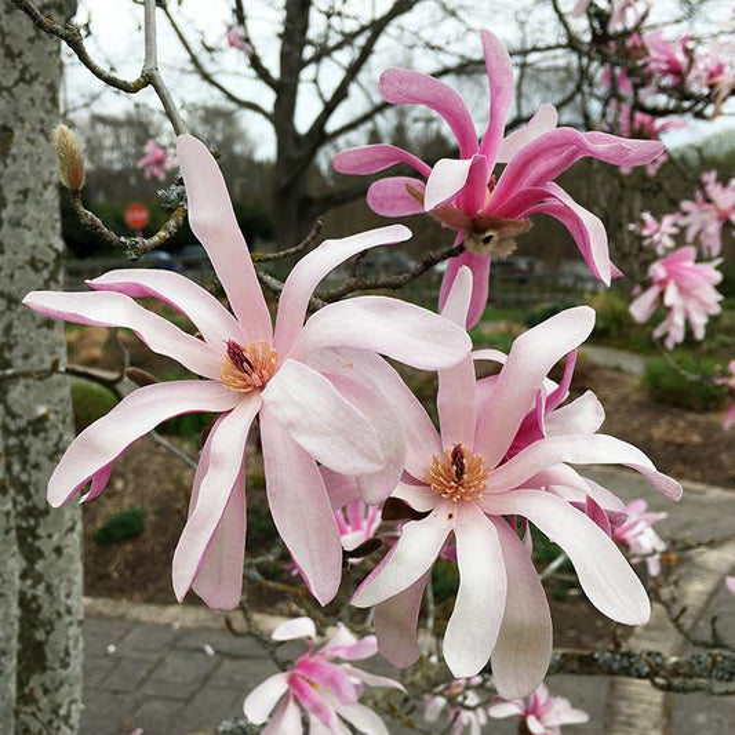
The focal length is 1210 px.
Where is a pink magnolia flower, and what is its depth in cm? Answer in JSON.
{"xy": [255, 388], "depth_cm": 29.9}
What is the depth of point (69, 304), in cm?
29.2
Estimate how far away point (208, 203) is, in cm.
30.0
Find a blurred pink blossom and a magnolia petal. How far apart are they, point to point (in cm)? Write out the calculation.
Blurred pink blossom: at (479, 182), depth ≈ 34.6 cm
Magnolia petal: at (224, 237), depth ≈ 30.2 cm
Gap across the image ≈ 7.1 cm
Depth gap = 34.6 − 30.2 = 4.4 cm
Straight-line distance = √(gap across the image² + depth gap²) = √(7.1² + 4.4²) = 8.4 cm
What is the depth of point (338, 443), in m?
0.27
